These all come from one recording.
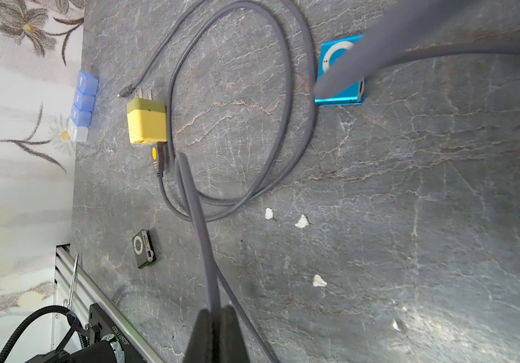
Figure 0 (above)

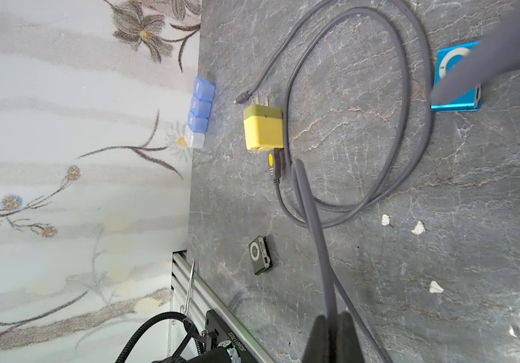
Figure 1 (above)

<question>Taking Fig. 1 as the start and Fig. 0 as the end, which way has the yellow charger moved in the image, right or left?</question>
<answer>Left.</answer>
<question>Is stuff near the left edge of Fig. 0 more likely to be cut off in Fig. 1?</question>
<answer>No.</answer>
